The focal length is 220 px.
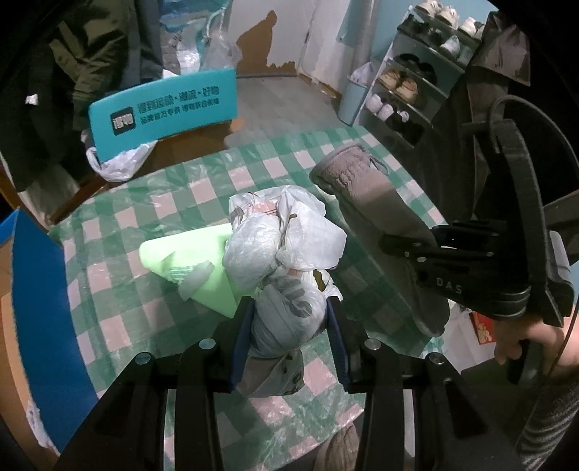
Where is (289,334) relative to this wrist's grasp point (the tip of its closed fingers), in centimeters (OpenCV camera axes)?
(0.1, 0.7, -3.3)

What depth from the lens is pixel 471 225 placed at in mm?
154

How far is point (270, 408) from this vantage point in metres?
0.181

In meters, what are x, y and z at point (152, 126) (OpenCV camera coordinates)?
(-0.288, -0.250, 0.359)

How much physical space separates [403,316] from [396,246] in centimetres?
14.1

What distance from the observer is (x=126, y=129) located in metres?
0.320

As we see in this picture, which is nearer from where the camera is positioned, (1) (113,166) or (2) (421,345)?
(2) (421,345)

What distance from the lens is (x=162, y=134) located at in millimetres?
385

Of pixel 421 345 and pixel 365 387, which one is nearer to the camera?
pixel 365 387

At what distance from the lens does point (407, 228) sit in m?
0.175

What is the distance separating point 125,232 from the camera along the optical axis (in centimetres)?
22.8

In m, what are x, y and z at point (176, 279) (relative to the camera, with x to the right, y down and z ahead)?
(-0.125, 0.039, 0.226)

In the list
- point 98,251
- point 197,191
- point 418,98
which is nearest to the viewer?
point 98,251

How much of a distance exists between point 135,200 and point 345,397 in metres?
0.356

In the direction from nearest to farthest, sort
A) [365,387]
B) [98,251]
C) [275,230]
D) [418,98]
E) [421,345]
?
[365,387] → [275,230] → [98,251] → [421,345] → [418,98]

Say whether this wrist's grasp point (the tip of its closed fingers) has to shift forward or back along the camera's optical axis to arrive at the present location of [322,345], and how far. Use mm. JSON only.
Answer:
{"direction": "forward", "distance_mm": 99}

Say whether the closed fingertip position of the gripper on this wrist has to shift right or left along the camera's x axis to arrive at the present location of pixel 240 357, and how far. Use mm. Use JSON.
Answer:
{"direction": "left", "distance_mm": 19}

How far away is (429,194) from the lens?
0.750 meters

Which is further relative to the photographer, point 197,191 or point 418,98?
point 418,98

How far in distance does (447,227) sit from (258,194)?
16.9 cm

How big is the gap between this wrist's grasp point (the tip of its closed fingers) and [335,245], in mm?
45

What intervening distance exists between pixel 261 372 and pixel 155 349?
0.508ft

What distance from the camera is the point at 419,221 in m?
0.171

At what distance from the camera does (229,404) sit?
0.579 ft

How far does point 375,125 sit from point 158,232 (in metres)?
1.226

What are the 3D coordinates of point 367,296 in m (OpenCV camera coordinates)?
(0.104, 0.069, 0.274)

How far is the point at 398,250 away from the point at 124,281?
0.941 ft
